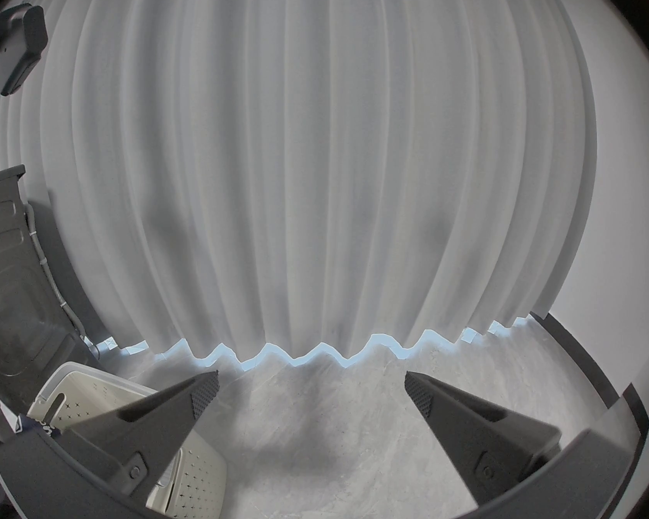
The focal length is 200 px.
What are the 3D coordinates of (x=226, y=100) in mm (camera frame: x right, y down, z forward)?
(-206, -353, 346)

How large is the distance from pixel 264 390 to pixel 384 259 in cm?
57.6

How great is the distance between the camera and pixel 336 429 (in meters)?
0.477

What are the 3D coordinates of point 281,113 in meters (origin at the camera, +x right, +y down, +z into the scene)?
(-0.087, -0.318, 0.377)

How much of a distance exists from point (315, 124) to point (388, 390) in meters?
0.807

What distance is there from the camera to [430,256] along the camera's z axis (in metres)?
0.577

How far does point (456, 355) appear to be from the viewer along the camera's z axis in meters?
0.727

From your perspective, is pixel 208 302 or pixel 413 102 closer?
pixel 413 102

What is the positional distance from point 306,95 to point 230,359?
87.1 centimetres

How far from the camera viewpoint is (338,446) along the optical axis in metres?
0.430

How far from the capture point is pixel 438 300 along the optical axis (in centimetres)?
64.9

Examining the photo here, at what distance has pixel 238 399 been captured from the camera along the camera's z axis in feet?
1.757

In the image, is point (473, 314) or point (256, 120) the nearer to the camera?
point (256, 120)

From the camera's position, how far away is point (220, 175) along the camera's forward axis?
40.4 centimetres

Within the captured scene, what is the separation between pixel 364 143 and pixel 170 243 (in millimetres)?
556

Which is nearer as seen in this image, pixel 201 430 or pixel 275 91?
pixel 275 91

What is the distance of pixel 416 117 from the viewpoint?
40.7 centimetres

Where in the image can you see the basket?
(81,390)
